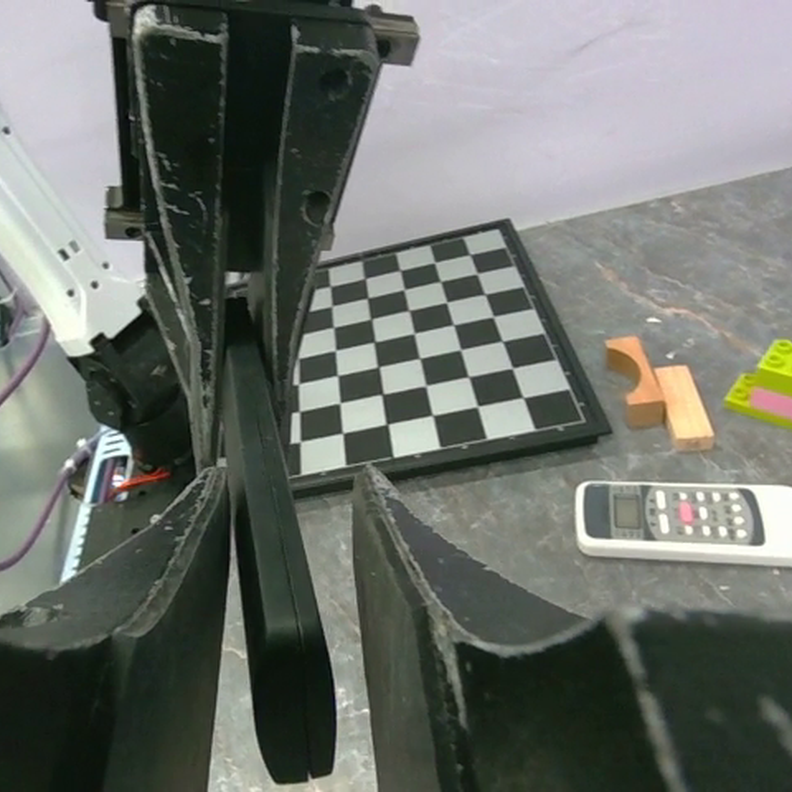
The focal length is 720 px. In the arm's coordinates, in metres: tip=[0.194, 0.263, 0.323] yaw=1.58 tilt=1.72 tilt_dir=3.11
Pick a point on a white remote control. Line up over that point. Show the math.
White remote control: at (716, 523)
Going straight down, the gripper lands: below the image
Offset right in the image ≈ 0.196 m
Offset up in the image ≈ 0.175 m
Image right, in the arm's axes = (cos(yaw), sin(yaw)) = (cos(1.58), sin(1.58)) = (-0.009, 1.000)
Image up, in the arm's axes = (-sin(yaw), cos(yaw)) = (-1.000, -0.009)
Move = offset right * image right + offset up * image up = 0.196 * (-0.009, 1.000) + 0.175 * (-1.000, -0.009) = (-0.177, 0.194) m
Target = tip + move = (0.194, 0.263) + (-0.177, 0.194) = (0.017, 0.457) m
Distance to move = sqrt((-0.177)^2 + 0.194^2) = 0.263 m
Lined up already (within 0.02 m)? 0.263 >= 0.02, so no
